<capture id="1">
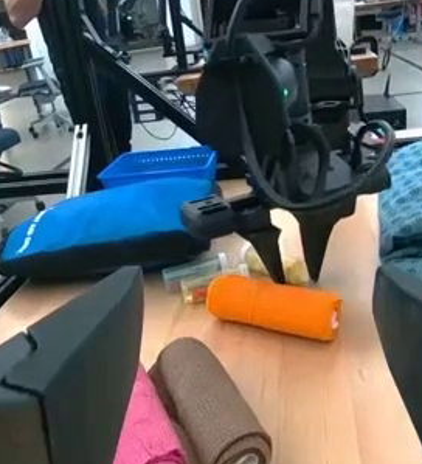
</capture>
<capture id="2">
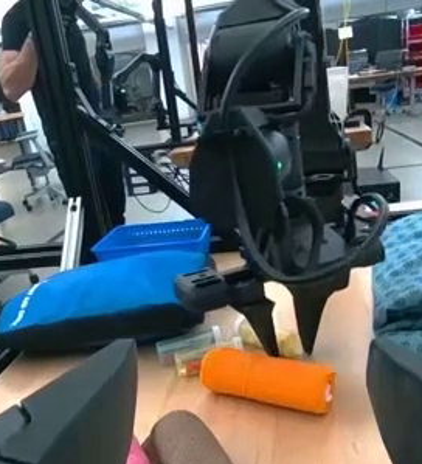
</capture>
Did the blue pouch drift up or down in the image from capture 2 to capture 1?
up
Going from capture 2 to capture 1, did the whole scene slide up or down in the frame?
up
